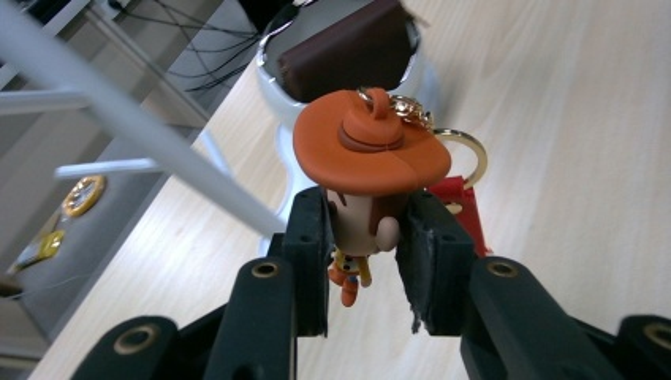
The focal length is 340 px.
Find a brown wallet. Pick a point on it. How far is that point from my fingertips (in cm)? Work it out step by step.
Where the fingertips would meet: pixel (366, 209), depth: about 11.2 cm
Brown wallet: pixel (355, 56), depth: about 24.2 cm
Forward = object depth - fingertip depth = 24.2 - 11.2 = 13.0 cm
Right of the fingertips: about 0.5 cm
Down from the fingertips: about -10.1 cm
Distance = sqrt(forward^2 + right^2 + down^2) = sqrt(13.0^2 + 0.5^2 + (-10.1)^2) = 16.5 cm
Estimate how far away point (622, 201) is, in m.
0.20
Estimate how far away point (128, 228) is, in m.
1.78
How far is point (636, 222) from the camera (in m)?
0.19
